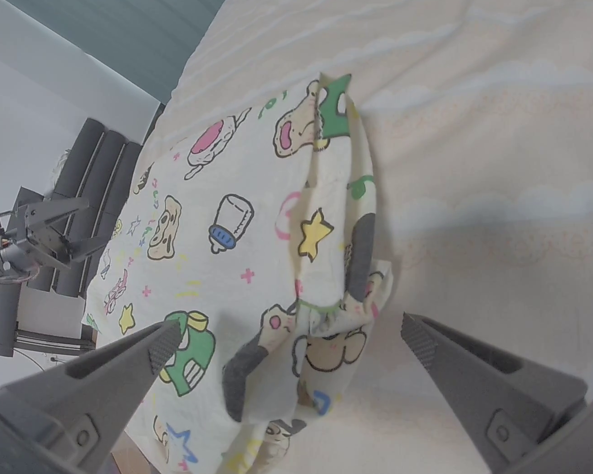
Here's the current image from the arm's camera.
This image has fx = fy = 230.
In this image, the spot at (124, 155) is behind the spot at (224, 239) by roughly 1.29 meters.
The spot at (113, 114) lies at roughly 1.32 meters from the camera.
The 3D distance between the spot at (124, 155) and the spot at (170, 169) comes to 1.81 meters.
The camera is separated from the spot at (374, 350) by 0.10 meters.
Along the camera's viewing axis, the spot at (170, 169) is 0.16 meters out.
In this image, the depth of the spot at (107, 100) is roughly 1.25 meters.
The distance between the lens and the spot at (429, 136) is 0.11 meters.
